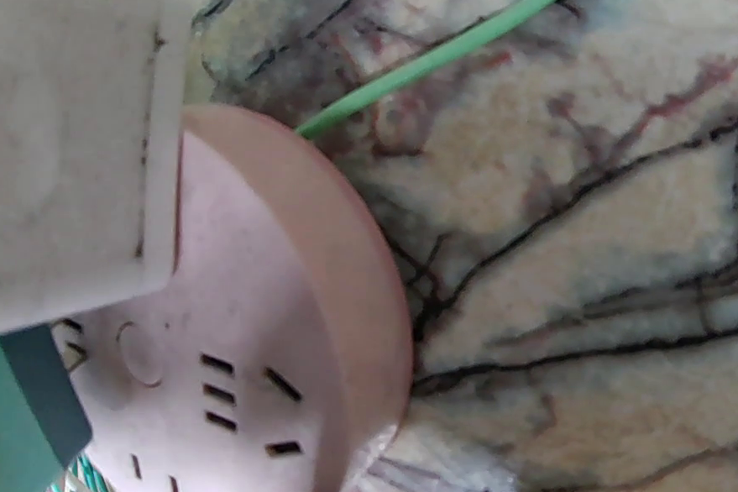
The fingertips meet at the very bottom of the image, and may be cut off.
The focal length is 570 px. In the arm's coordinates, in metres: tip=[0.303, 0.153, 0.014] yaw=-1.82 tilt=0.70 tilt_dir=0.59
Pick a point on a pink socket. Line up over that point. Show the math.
Pink socket: at (234, 389)
Spot straight below the gripper: (466, 439)
Error right in the image ~ -0.029 m
Error up in the image ~ 0.015 m
Image right, in the arm's axes = (cos(yaw), sin(yaw)) = (cos(-1.82), sin(-1.82)) = (-0.247, -0.969)
Image up, in the arm's axes = (-sin(yaw), cos(yaw)) = (0.969, -0.247)
Move = error right * image right + error up * image up = -0.029 * (-0.247, -0.969) + 0.015 * (0.969, -0.247) = (0.022, 0.024) m
Target = tip + move = (0.303, 0.153) + (0.022, 0.024) = (0.325, 0.177) m
Length of the move = sqrt(0.022**2 + 0.024**2) = 0.033 m
Already lined up (within 0.02 m)? 0.033 >= 0.02, so no
